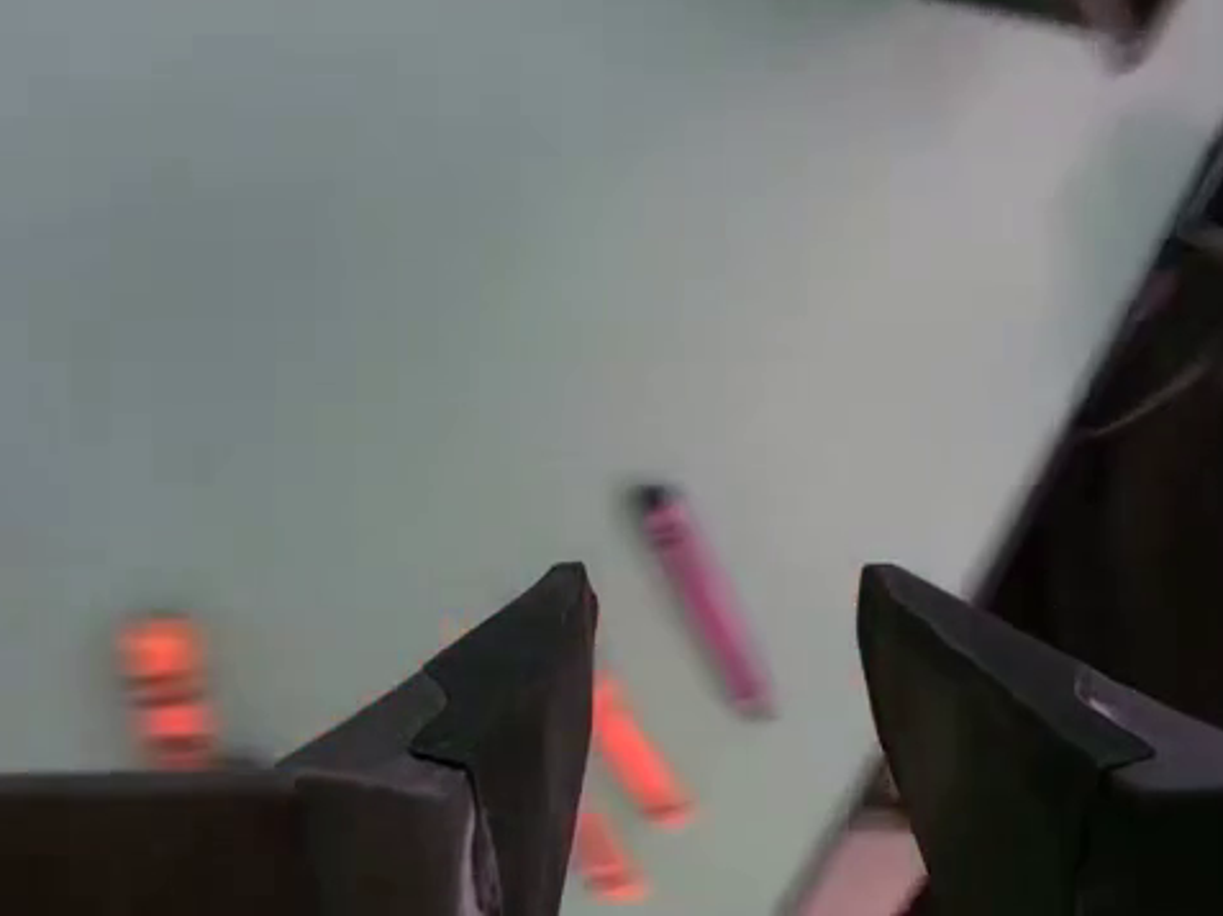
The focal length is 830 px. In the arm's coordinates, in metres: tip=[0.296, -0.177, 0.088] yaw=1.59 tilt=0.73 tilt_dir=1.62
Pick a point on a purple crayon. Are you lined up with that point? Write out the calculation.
Purple crayon: at (703, 591)
Where the gripper would land if lowered vertically: (453, 471)
Offset right in the image ≈ 0.068 m
Offset up in the image ≈ -0.049 m
Image right, in the arm's axes = (cos(yaw), sin(yaw)) = (cos(1.59), sin(1.59)) = (-0.019, 1.000)
Image up, in the arm's axes = (-sin(yaw), cos(yaw)) = (-1.000, -0.019)
Move = offset right × image right + offset up × image up = 0.068 × (-0.019, 1.000) + (-0.049) × (-1.000, -0.019) = (0.048, 0.069) m
Target = tip + move = (0.296, -0.177) + (0.048, 0.069) = (0.344, -0.108) m
Length of the move = √(0.048² + 0.069²) = 0.084 m
Lined up (within 0.02 m)? 0.084 ≥ 0.02, so no
